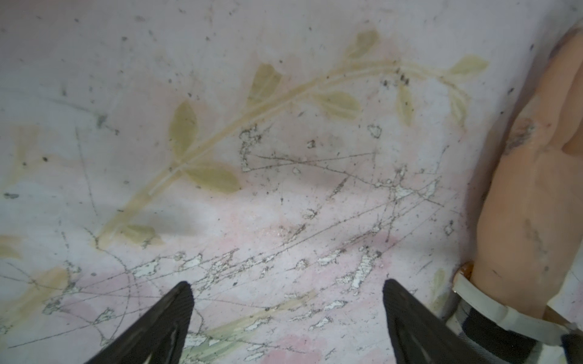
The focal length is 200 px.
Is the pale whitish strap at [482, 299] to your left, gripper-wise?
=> no
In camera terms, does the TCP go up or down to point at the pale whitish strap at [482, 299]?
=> down
